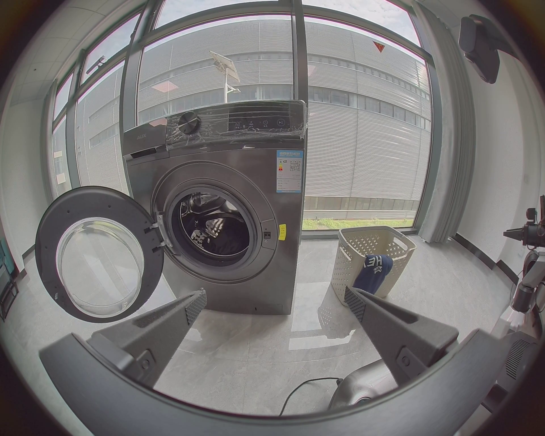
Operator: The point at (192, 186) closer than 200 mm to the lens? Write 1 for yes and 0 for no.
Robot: 0
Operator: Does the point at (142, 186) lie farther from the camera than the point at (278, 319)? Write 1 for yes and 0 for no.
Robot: 0
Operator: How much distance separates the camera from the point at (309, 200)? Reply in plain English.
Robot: The estimated depth of the point at (309, 200) from the camera is 1224 mm.
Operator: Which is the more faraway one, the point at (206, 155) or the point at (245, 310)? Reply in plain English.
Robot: In terms of distance to the camera, between the point at (206, 155) and the point at (245, 310) the larger belongs to the point at (245, 310).
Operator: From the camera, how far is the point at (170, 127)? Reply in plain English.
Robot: The depth of the point at (170, 127) is 316 mm.
